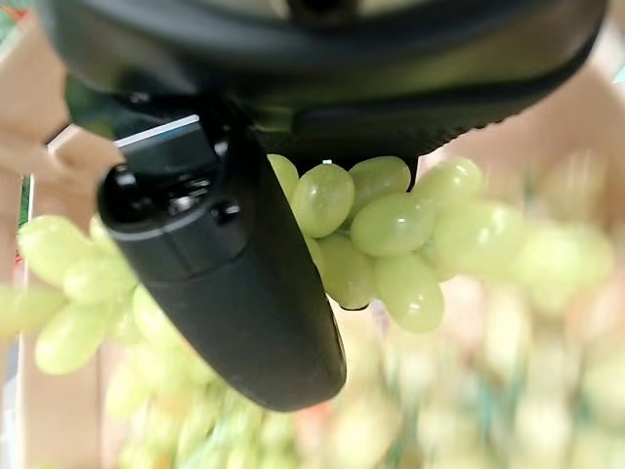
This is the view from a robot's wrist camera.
- the surface at (584, 117) camera distance: 0.131 m
- distance from camera to the surface at (370, 78): 0.046 m
- range the surface at (47, 154) to the surface at (612, 114): 0.422 m
- the surface at (614, 237) depth: 0.139 m
- the surface at (47, 154)/the surface at (566, 356) farther from lens: the surface at (47, 154)
